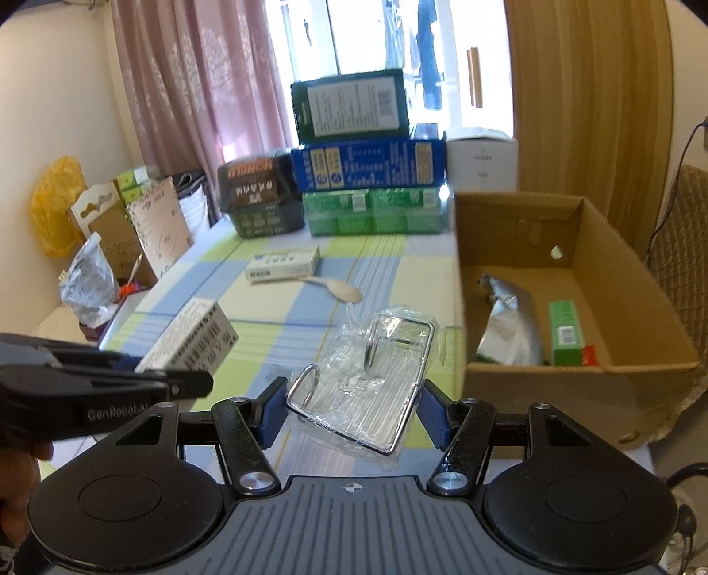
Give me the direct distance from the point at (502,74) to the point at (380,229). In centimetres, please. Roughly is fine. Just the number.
50
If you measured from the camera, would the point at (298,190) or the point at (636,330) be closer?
point at (636,330)
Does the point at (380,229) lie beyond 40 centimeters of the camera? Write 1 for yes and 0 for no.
1
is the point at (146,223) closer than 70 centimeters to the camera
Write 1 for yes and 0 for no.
0
